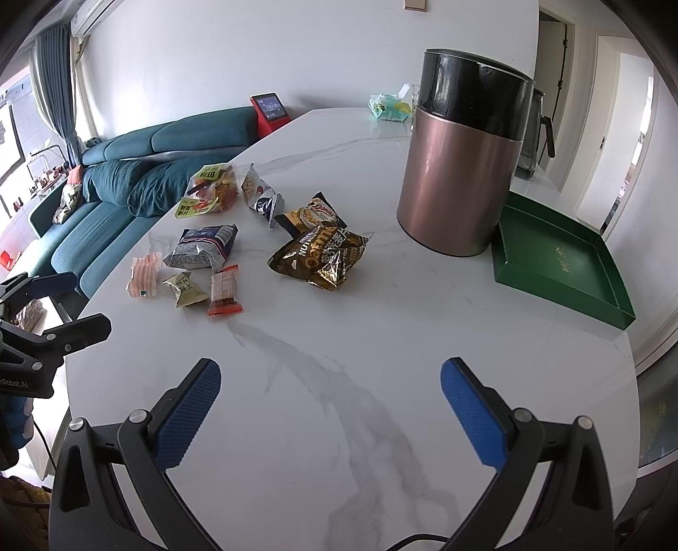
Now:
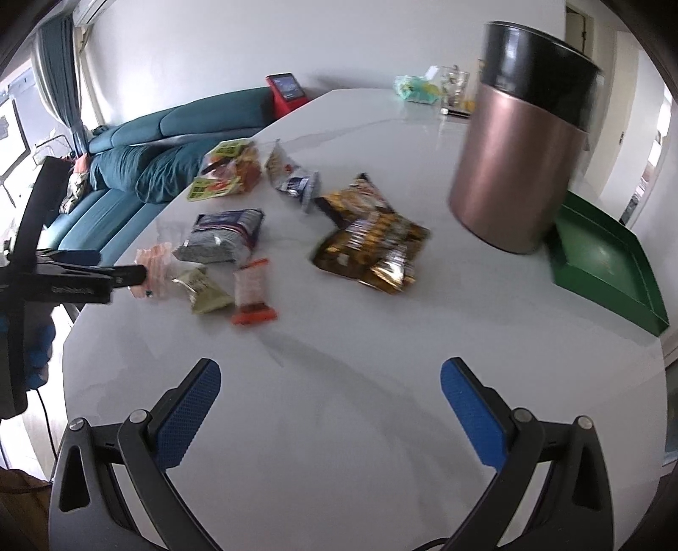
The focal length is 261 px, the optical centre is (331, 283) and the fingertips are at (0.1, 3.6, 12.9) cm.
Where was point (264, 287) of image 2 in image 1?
[233, 287]
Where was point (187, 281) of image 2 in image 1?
[174, 282]
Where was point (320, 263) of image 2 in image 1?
[278, 268]
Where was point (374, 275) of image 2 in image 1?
[320, 277]
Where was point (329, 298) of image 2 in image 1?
[285, 295]
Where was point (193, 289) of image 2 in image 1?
[178, 288]
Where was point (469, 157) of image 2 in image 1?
[410, 174]
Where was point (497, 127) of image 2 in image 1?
[432, 146]
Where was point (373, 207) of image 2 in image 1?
[321, 222]
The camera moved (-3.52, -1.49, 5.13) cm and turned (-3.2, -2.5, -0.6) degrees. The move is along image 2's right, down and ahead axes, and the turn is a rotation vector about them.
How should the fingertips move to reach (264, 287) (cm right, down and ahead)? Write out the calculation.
Same point in image 1: (233, 287)
Lens distortion: too large to triangulate
Estimated depth ≈ 21.4 cm
Right of the camera = (x - centre x) * depth / focal length = (264 - 331) * 21.4 / 261 = -5.5 cm
Down from the camera = (y - centre y) * depth / focal length = (287 - 283) * 21.4 / 261 = 0.3 cm
From the fingertips = (right, down, depth) - fingertips = (-5.5, 0.3, 21.4) - (0.1, 3.6, 12.9) = (-5.6, -3.3, 8.5) cm
If I closed now, would that point be between the fingertips? no
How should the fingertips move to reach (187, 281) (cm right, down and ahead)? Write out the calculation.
Same point in image 1: (174, 282)
Lens distortion: large, but it mostly cancels out here
Corrected for the turn = (174, 282) rotated by (3.2, 2.5, 0.6) degrees = (189, 266)
Disparity in y = 266 - 281 = -15 px
Pixels from centre = 266 - 283 = -17 px
Depth = (focal length * move down - pixels from centre * move ahead) / disparity = (261 * (-1.49) - (-17) * 5.13) / (-15) = (-388.89 - (-87.21)) / (-15) = -301.68 / (-15) = 20.1 cm
Right of the camera ≈ -12.5 cm
Down from the camera ≈ -0.1 cm
From the fingertips = (right, down, depth) - fingertips = (-12.5, -0.1, 20.1) - (0.1, 3.6, 12.9) = (-12.6, -3.7, 7.2) cm
If I closed now, would that point be between the fingertips? no
